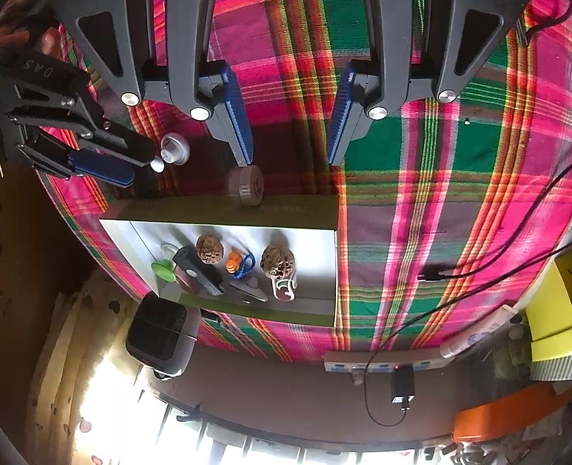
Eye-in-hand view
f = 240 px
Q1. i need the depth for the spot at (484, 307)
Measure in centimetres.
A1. Around 22.7 cm.

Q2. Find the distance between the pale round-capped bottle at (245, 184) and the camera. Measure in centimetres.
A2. Roughly 14.4 cm.

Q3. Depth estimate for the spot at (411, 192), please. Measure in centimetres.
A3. 14.9 cm, roughly.

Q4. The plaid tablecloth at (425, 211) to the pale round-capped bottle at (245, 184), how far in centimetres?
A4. Just about 13.1 cm.

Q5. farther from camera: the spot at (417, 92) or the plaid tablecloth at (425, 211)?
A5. the plaid tablecloth at (425, 211)

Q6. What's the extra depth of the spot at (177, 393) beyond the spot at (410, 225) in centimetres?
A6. 37.2 cm behind.

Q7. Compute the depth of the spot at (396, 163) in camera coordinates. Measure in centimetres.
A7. About 13.8 cm from the camera.

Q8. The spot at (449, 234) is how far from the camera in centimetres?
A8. I'd say 16.6 cm.

